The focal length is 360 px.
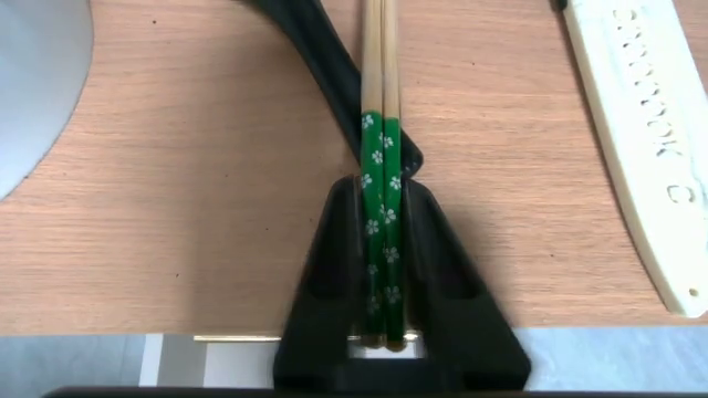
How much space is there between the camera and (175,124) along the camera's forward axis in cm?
15.6

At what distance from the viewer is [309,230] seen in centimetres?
14.1

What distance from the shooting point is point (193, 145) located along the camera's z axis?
0.15 meters

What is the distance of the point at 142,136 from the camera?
157 millimetres

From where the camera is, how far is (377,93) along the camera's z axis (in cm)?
13.7

